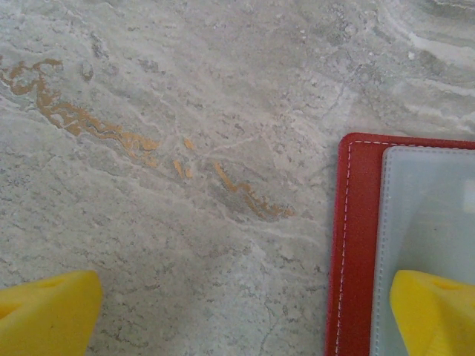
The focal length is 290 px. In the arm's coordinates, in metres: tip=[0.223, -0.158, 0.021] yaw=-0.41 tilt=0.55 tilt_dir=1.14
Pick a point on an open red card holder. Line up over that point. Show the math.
Open red card holder: pixel (353, 245)
Where the gripper would land: (244, 280)
Offset right in the picture ≈ 0.037 m
Offset up in the picture ≈ 0.013 m
Picture right, in the arm's axes = (cos(yaw), sin(yaw)) = (cos(-0.41), sin(-0.41)) = (0.917, -0.399)
Picture up, in the arm's axes = (-sin(yaw), cos(yaw)) = (0.399, 0.917)
Move = offset right · picture right + offset up · picture up = 0.037 · (0.917, -0.399) + 0.013 · (0.399, 0.917) = (0.039, -0.003) m
Target = tip + move = (0.223, -0.158) + (0.039, -0.003) = (0.262, -0.161) m
Length of the move = √(0.039² + (-0.003)²) = 0.039 m
Lined up to begin with (within 0.02 m)? 0.039 ≥ 0.02, so no
